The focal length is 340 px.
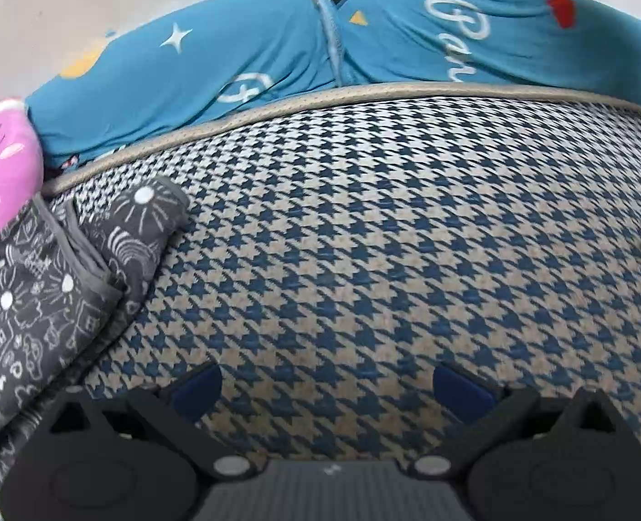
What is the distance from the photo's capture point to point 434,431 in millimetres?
155

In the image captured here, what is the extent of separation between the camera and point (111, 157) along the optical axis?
406 mm

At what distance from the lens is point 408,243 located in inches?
9.33

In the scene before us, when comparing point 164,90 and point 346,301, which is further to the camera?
point 164,90

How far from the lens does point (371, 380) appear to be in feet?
0.599

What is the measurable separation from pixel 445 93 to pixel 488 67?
8.2cm

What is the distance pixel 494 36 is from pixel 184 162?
16.39 inches

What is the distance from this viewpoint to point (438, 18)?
1.057 ft

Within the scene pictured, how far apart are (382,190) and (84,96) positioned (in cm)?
46.2

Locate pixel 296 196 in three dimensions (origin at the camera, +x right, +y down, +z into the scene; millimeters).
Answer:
(-20, -54, 283)

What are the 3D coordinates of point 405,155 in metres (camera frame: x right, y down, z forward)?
(0.077, -0.097, 0.293)

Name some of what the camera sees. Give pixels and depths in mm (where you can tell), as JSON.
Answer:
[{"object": "teal cover", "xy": [279, 72], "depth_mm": 373}, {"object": "beige piping", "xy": [324, 97], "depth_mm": 374}, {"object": "dark grey garment", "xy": [37, 291]}, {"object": "pink plush toy", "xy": [1, 177]}]

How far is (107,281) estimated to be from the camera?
0.657 feet

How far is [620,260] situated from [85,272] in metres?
0.411

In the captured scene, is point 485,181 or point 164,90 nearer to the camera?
point 485,181

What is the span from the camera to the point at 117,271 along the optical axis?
230 mm

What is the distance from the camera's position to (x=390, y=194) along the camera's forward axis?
26.6cm
